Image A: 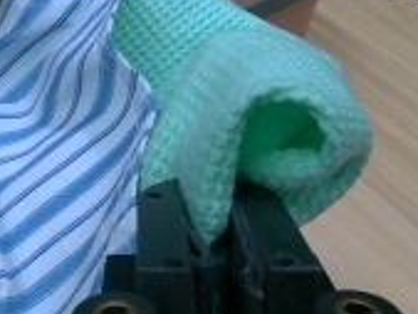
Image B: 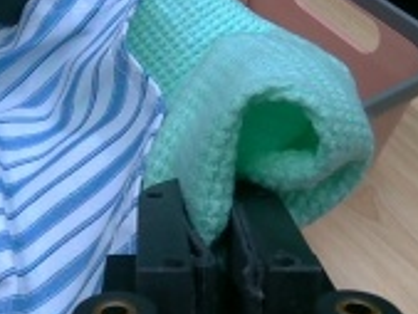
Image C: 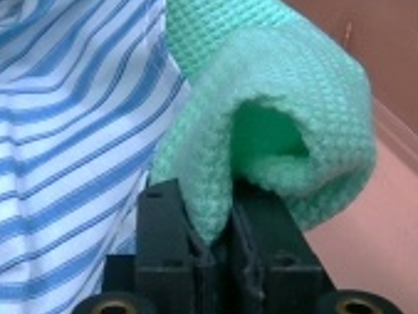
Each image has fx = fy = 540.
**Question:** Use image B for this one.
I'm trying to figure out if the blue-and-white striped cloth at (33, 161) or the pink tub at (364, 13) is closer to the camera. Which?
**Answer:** The blue-and-white striped cloth

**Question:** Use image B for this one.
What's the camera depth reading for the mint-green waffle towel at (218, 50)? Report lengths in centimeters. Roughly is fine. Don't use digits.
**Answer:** Twelve centimetres

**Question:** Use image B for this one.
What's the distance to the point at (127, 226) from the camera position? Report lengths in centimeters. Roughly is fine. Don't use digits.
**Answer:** Eleven centimetres

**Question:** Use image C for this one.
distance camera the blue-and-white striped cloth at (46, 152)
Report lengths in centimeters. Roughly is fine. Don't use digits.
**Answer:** Thirteen centimetres

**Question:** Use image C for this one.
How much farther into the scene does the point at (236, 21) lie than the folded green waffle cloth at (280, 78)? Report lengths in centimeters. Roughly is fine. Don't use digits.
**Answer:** Four centimetres

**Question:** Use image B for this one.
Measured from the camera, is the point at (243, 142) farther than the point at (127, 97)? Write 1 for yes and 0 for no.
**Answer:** 0

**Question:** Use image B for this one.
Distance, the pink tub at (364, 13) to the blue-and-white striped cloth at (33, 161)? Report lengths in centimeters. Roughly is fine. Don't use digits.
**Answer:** Twenty-nine centimetres

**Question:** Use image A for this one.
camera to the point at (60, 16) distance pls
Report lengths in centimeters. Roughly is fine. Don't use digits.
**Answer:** Fourteen centimetres

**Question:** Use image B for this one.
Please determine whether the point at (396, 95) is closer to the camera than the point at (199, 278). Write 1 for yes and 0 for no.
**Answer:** 0

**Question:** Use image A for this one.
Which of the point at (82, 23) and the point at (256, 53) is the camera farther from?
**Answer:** The point at (82, 23)

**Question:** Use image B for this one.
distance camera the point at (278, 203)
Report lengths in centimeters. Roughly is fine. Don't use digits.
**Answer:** Ten centimetres

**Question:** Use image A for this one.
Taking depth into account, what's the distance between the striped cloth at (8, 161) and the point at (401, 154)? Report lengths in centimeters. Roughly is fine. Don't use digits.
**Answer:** Twenty-nine centimetres

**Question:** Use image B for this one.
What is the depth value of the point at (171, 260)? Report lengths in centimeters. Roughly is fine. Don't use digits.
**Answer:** Eight centimetres

